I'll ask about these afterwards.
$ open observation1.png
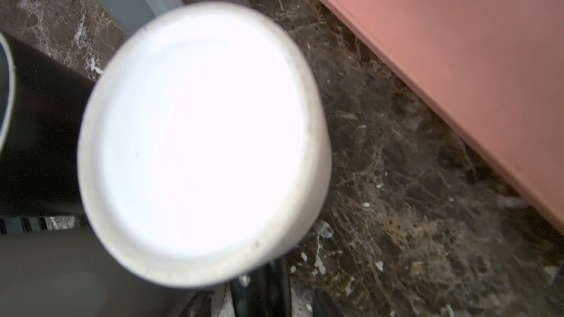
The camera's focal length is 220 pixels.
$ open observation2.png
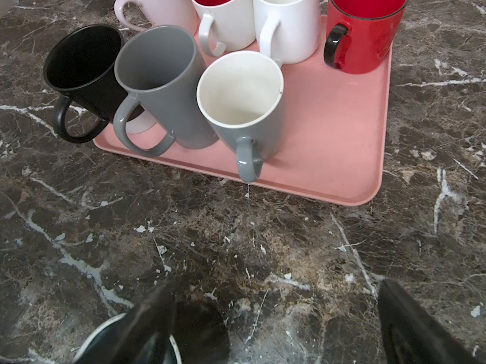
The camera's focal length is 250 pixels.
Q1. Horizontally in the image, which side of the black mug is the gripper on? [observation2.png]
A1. right

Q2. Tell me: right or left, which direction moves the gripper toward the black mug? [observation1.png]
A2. left

